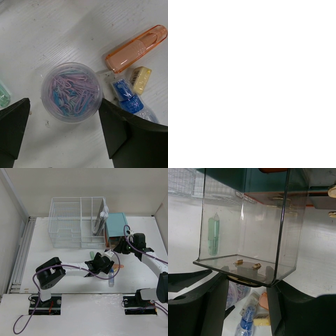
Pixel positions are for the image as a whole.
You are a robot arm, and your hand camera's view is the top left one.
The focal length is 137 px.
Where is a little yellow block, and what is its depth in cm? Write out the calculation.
Position in the image: (140, 79)
Endpoints: (133, 91), (144, 66)
Size in the image = √((144 − 133)² + (91 − 66)²) = 27 px
Physical size ≈ 3.2 cm
Distance = focal length × physical size / size in the image = 137 × 3.2 / 27 = 16.2 cm
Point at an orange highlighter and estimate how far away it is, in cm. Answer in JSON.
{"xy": [136, 48], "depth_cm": 16.7}
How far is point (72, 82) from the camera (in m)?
0.135
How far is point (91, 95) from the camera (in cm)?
13.5
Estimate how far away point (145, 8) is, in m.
0.180
